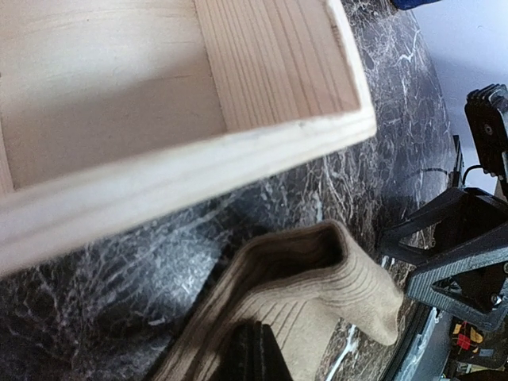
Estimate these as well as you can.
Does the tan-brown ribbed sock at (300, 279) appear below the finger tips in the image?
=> No.
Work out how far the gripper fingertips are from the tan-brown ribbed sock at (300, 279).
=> 27mm.
